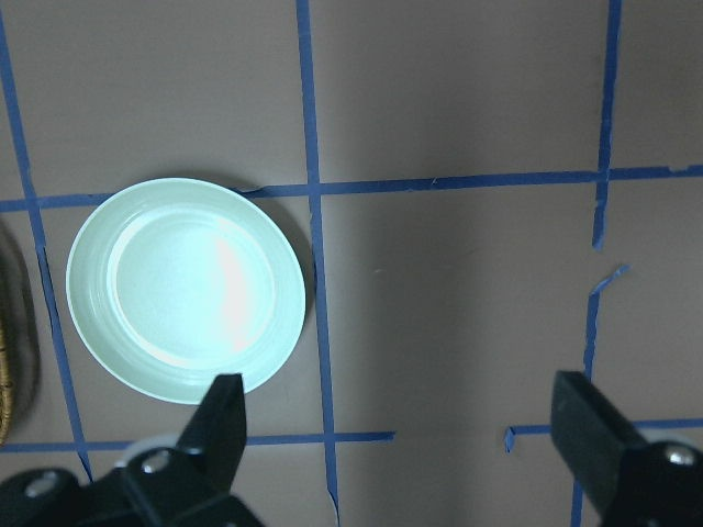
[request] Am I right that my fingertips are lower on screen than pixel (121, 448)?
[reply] No.
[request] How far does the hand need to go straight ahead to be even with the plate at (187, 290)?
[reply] Around 10.9 in to go.
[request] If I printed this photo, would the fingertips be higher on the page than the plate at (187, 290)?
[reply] No.
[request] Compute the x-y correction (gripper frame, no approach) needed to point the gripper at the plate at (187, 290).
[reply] Move 6.6 in to the left and 1.8 in down.
